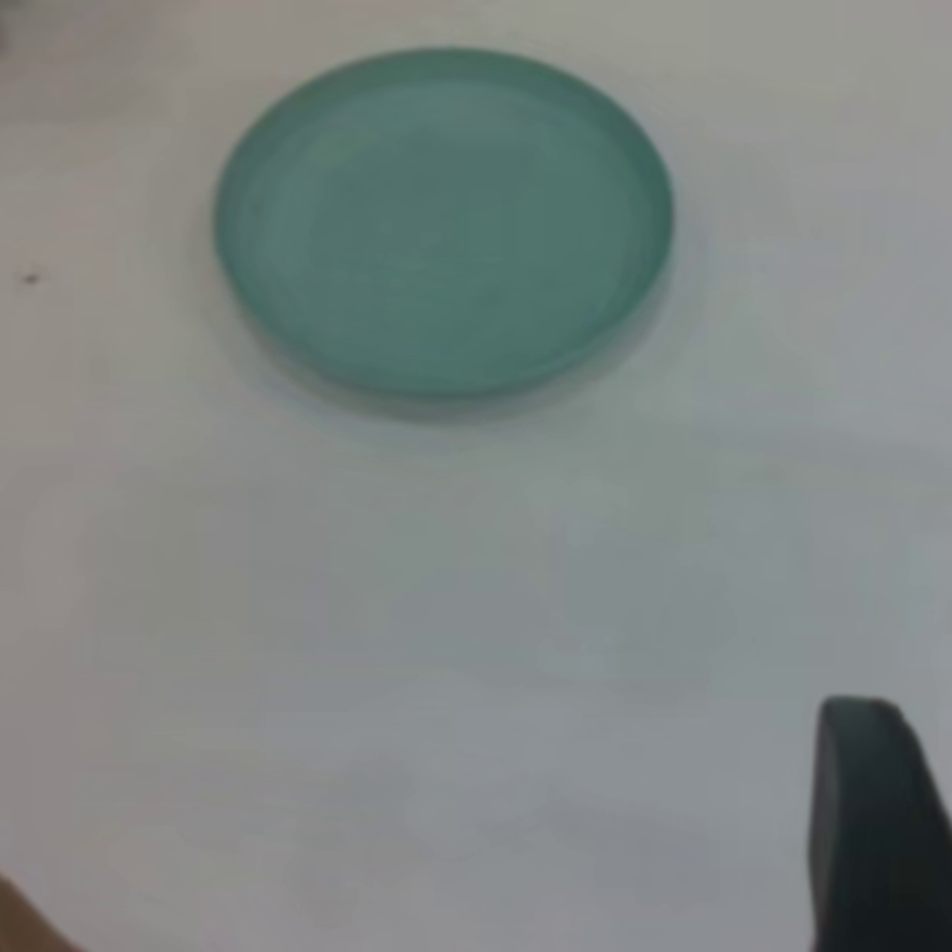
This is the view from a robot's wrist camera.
The green plate width?
=> 8.0in.
